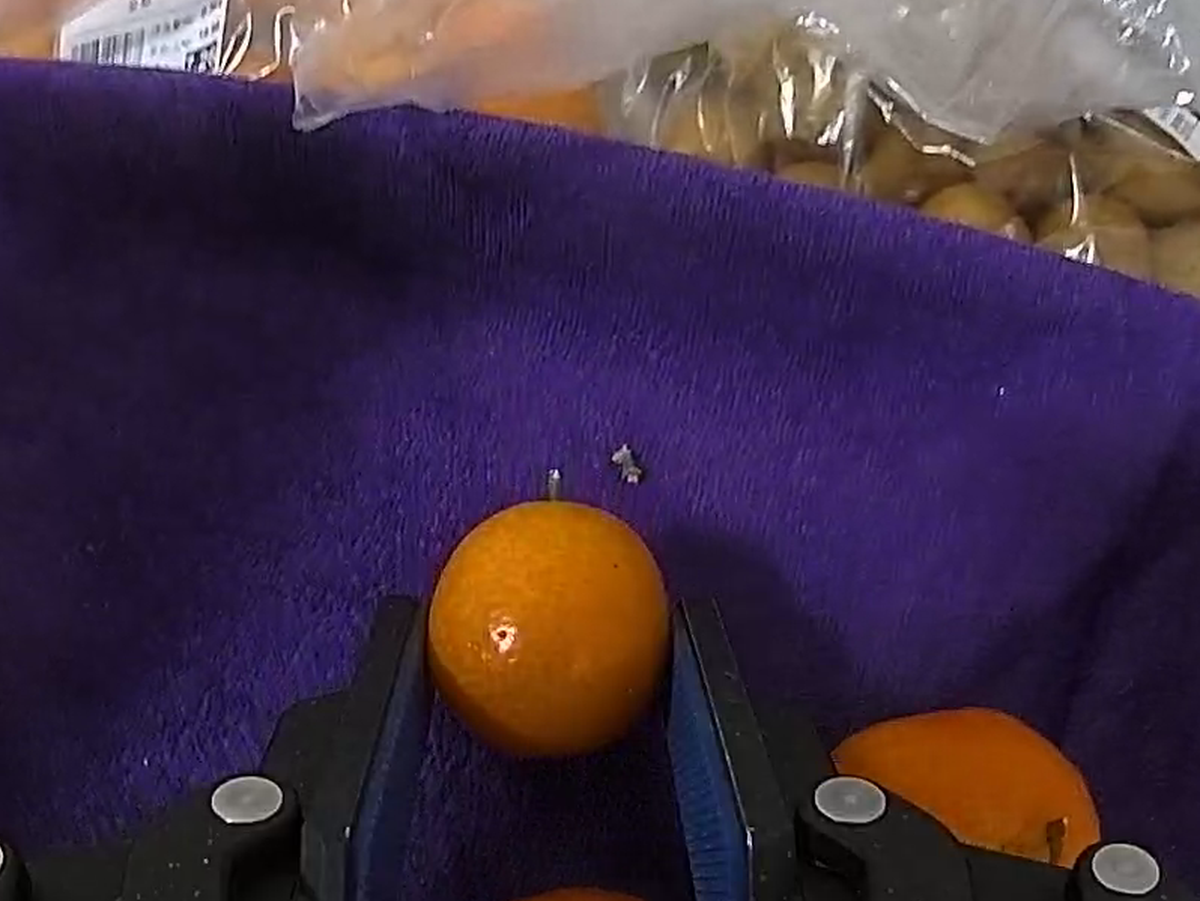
Carrying the purple towel at pixel (208, 366) to the stray orange at pixel (549, 611) means a horizontal move to the right in the frame.
the depth move for the purple towel at pixel (208, 366) to reach the stray orange at pixel (549, 611), relative to the camera, is closer
the on-screen vertical direction for getting the stray orange at pixel (549, 611) to the purple towel at pixel (208, 366) is up
